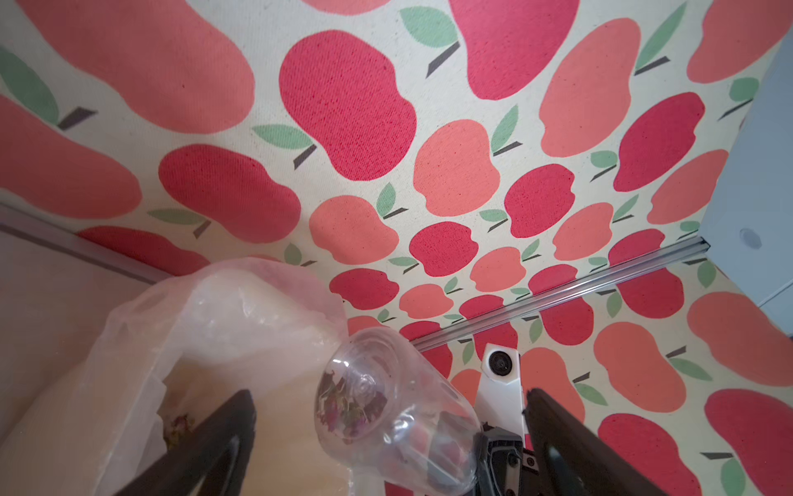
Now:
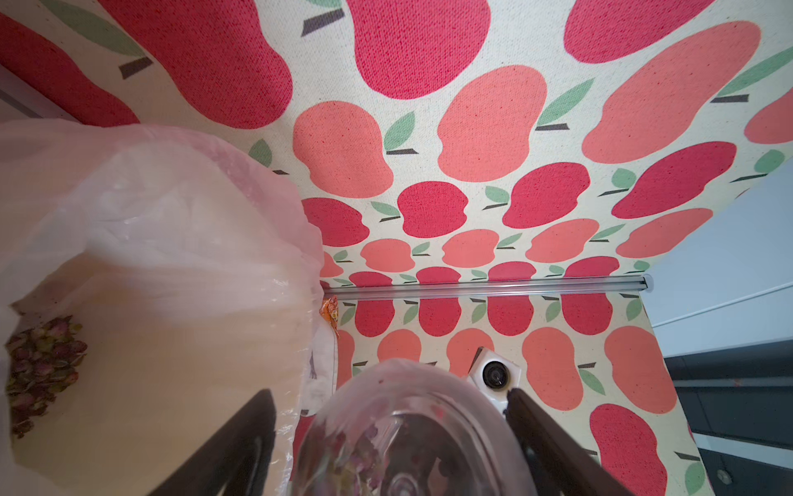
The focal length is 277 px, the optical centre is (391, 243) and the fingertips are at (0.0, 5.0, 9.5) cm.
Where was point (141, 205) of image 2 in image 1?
[214, 311]
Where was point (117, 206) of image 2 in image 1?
[201, 316]
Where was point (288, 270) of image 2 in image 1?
[320, 332]
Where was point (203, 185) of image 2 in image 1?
[246, 288]
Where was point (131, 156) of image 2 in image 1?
[203, 285]
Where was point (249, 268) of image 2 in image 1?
[292, 338]
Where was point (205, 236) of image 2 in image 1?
[254, 319]
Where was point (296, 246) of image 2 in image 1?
[320, 311]
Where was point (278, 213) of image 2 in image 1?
[301, 292]
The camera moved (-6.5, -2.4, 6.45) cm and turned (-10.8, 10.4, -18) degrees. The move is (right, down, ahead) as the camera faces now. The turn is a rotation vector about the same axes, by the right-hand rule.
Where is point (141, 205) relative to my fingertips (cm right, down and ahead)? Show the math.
Same point in image 1: (214, 311)
Lens distortion: small, but non-square pixels can throw off triangulation
Depth by eye ≈ 13.0 cm
Right of the camera = (x − centre x) × depth ÷ focal length = (141 − 391) × 13.0 ÷ 277 = -11.7 cm
Down from the camera = (y − centre y) × depth ÷ focal length = (205 − 243) × 13.0 ÷ 277 = -1.8 cm
Offset = (right, down, depth) − fingertips = (-11.7, -1.8, 13.0) − (0.0, 5.0, 9.5) = (-11.7, -6.8, 3.5) cm
Between the fingers? no
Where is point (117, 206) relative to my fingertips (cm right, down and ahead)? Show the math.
Same point in image 1: (201, 316)
Lens distortion: small, but non-square pixels can throw off triangulation
Depth by eye ≈ 12.0 cm
Right of the camera = (x − centre x) × depth ÷ focal length = (117 − 391) × 12.0 ÷ 277 = -11.9 cm
Down from the camera = (y − centre y) × depth ÷ focal length = (206 − 243) × 12.0 ÷ 277 = -1.6 cm
Offset = (right, down, depth) − fingertips = (-11.9, -1.6, 12.0) − (0.0, 5.0, 9.5) = (-11.9, -6.6, 2.5) cm
Between the fingers? no
